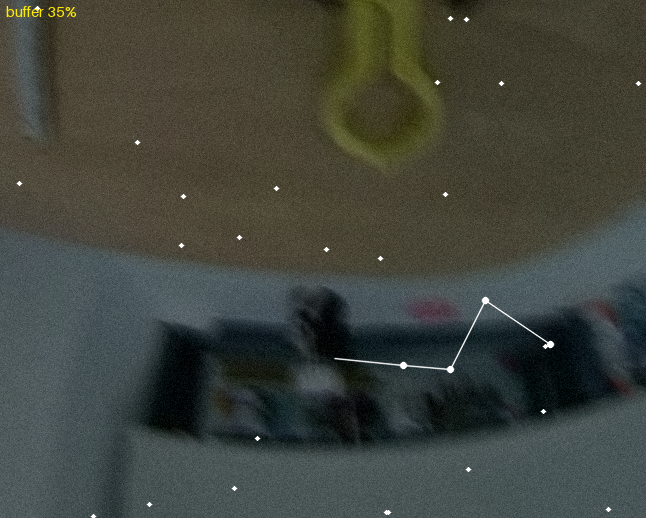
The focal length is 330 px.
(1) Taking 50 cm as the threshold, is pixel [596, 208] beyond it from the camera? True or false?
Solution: false
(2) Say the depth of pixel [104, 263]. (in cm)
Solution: 47.9
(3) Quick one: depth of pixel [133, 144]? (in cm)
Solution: 19.9
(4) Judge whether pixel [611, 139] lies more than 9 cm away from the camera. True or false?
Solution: true
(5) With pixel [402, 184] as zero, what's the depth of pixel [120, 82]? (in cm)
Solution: -5.7
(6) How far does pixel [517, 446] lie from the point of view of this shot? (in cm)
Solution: 53.8
